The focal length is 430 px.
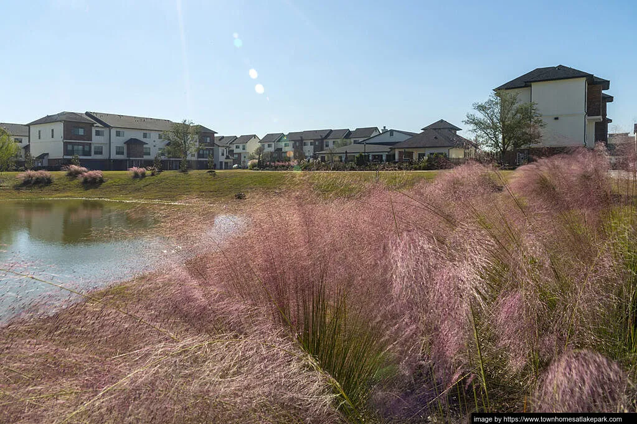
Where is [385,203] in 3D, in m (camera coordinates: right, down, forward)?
(0.68, -0.08, 4.44)

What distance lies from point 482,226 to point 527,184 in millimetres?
2580

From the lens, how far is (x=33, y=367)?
92.1 inches

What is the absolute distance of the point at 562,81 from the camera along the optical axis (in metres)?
38.8

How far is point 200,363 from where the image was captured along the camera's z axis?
2094mm

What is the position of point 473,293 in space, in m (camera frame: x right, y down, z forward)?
(0.85, 0.45, 2.39)

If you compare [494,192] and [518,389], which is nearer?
[518,389]

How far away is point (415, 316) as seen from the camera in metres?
2.56

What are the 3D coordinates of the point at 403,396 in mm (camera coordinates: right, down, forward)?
(577, 1261, 2953)

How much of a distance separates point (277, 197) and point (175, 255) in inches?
57.3

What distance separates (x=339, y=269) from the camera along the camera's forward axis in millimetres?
3281

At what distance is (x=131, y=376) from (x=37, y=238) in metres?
16.7

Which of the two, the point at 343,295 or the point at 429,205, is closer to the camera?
the point at 343,295

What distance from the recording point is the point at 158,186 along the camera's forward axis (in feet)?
117

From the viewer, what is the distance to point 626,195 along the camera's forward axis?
501 cm

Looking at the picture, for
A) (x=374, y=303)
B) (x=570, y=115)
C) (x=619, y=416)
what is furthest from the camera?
(x=570, y=115)

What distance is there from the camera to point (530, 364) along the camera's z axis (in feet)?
7.55

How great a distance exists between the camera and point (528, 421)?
181cm

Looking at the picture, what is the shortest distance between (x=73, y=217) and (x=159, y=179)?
18025 mm

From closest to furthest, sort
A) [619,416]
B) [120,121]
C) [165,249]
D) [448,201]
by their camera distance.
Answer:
[619,416], [165,249], [448,201], [120,121]

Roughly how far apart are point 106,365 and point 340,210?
247cm

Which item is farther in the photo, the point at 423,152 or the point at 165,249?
the point at 423,152

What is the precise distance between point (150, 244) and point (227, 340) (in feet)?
6.95
